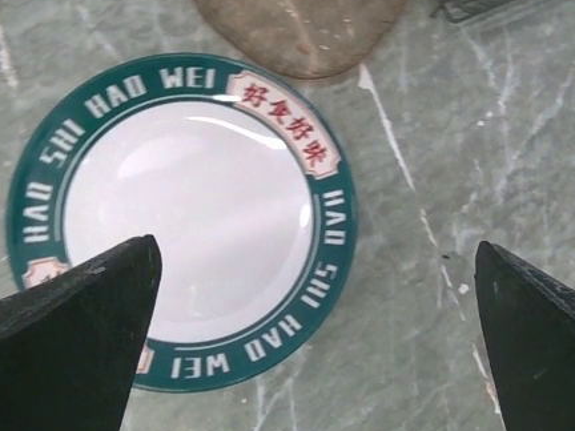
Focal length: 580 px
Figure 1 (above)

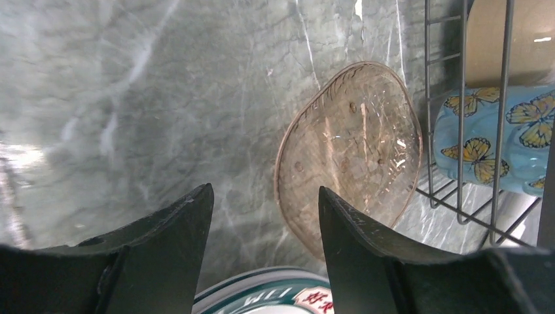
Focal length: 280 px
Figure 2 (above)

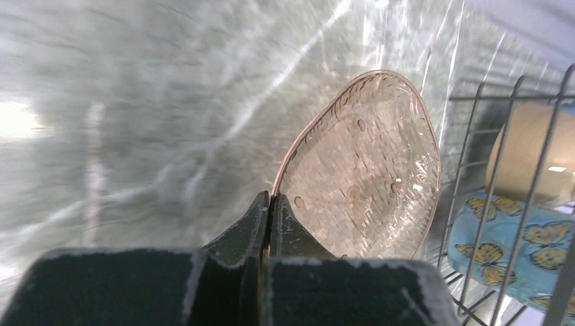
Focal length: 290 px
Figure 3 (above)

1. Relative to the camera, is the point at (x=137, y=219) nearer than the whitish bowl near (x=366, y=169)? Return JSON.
{"estimate": true}
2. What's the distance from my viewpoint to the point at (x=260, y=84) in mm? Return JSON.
{"estimate_mm": 153}
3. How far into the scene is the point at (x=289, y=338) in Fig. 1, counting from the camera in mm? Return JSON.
{"estimate_mm": 344}
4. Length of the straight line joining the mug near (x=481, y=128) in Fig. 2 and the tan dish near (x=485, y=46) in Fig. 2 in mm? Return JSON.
{"estimate_mm": 73}
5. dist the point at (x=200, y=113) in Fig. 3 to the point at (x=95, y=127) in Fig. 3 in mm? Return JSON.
{"estimate_mm": 43}
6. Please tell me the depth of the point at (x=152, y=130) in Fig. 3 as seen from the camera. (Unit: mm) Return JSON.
{"estimate_mm": 129}
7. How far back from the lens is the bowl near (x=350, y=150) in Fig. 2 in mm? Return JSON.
{"estimate_mm": 228}
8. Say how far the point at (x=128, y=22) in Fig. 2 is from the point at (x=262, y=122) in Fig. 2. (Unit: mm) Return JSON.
{"estimate_mm": 88}
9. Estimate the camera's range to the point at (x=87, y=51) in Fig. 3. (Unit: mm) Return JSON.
{"estimate_mm": 109}
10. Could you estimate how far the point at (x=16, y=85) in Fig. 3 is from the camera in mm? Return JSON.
{"estimate_mm": 100}
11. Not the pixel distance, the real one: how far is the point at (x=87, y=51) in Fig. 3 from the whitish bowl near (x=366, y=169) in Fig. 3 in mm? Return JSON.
{"estimate_mm": 166}
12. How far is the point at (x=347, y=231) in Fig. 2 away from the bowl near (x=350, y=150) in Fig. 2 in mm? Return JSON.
{"estimate_mm": 149}
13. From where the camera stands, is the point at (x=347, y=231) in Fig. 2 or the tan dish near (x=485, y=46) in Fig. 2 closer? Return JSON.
{"estimate": "point at (x=347, y=231) in Fig. 2"}
